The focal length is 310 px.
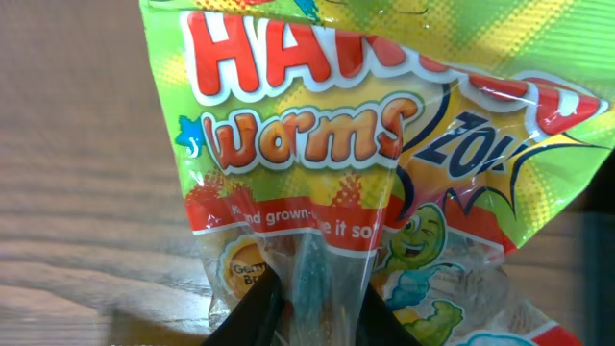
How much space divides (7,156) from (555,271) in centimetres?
25.9

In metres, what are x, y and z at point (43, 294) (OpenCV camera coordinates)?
(-0.123, 0.056, 0.143)

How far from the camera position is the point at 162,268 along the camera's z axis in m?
0.143

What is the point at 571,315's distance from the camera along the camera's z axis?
144 mm

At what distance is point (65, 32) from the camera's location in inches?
5.57

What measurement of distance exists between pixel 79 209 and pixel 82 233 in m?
0.011

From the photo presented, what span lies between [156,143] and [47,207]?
58mm

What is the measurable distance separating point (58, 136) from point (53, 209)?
3.3cm

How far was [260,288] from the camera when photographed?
0.078 m

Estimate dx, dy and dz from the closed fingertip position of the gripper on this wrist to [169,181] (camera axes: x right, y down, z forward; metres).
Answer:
(-0.063, -0.030, 0.047)

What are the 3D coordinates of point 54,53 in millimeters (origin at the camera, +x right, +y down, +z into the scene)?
(-118, -55, 142)

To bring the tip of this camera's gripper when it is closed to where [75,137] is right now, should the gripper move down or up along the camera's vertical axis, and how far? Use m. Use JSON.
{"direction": "up", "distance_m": 0.050}

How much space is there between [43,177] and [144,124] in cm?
5.3

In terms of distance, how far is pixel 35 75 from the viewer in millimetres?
142

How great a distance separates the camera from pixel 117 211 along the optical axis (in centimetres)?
14.2

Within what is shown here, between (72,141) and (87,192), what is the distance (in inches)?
0.96

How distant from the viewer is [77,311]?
0.143 metres

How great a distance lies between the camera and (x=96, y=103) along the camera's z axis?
0.142m

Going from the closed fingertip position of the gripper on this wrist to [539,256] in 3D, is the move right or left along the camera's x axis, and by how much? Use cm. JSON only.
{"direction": "right", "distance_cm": 10.7}

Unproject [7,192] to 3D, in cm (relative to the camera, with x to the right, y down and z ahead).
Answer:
(-14.0, 0.9, 14.2)

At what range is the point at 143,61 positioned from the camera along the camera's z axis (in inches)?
5.59

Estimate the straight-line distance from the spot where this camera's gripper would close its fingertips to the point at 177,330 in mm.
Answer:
86
